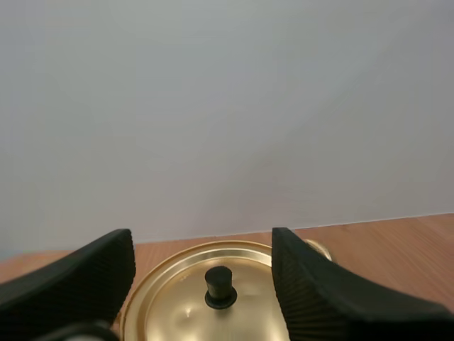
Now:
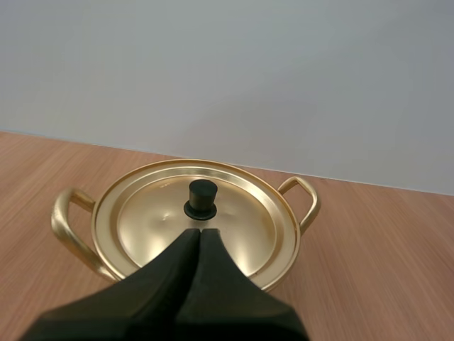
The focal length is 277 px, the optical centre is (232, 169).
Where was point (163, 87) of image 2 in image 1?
[167, 180]
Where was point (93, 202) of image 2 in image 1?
[120, 314]
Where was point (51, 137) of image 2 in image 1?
[74, 250]
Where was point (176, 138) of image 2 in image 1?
[189, 222]
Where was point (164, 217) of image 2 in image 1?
[187, 314]
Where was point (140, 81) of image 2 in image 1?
[145, 180]
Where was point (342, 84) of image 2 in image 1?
[329, 135]
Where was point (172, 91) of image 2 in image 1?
[176, 182]
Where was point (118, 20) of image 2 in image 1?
[118, 135]
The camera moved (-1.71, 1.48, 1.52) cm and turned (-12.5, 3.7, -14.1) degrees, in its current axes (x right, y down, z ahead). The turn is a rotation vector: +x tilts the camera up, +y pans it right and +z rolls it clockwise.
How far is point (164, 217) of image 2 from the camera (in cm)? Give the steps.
Same point in image 1: (187, 314)
Lens distortion: small
With the camera's turn undone = (187, 314) rotated by (12.5, -3.7, 14.1) degrees = (148, 230)
Shift in x = 148 − 164 = -16 px
Pixels from centre = 148 − 232 = -84 px
Depth = (focal length × move right − pixels from centre × move ahead) ÷ shift = (277 × (-1.71) − (-84) × 1.52) ÷ (-16) = (-473.67 − (-127.68)) ÷ (-16) = -345.99 ÷ (-16) = 21.6 cm
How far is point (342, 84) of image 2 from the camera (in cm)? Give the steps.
Same point in image 1: (329, 135)
Lens distortion: small
With the camera's turn undone = (329, 135) rotated by (12.5, -3.7, 14.1) degrees = (326, 97)
Shift in x = 326 − 342 = -16 px
Pixels from centre = 326 − 232 = 94 px
Depth = (focal length × move right − pixels from centre × move ahead) ÷ shift = (277 × (-1.71) − 94 × 1.52) ÷ (-16) = (-473.67 − 142.88) ÷ (-16) = -616.55 ÷ (-16) = 38.5 cm
